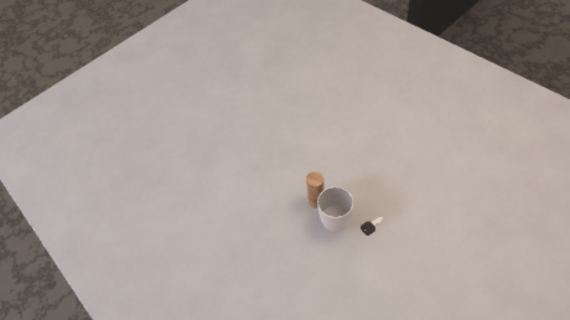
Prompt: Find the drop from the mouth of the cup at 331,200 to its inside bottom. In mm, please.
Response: 47

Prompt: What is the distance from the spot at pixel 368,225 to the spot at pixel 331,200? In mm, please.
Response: 65

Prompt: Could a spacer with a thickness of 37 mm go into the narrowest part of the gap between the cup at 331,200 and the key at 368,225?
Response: No.

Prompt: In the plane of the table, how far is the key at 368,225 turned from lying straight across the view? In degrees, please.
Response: 34

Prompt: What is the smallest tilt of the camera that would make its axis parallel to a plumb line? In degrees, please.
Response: 36

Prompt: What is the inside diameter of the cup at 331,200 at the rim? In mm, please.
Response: 48

